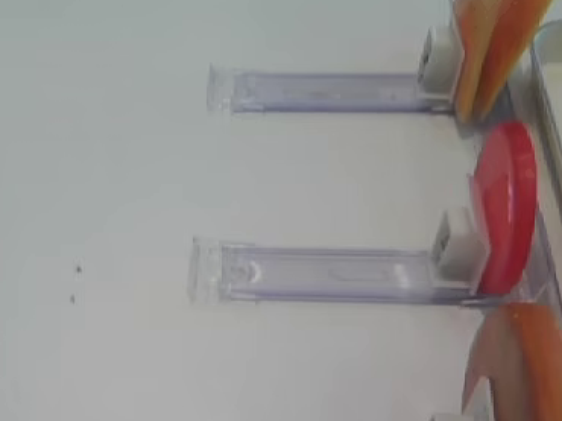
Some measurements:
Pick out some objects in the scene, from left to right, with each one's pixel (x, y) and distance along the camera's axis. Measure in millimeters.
clear plastic rail: [219, 271]; 402 mm
clear plastic rail: [236, 91]; 487 mm
white plastic block: [441, 61]; 447 mm
white plastic block: [459, 253]; 362 mm
red round slice: [505, 181]; 330 mm

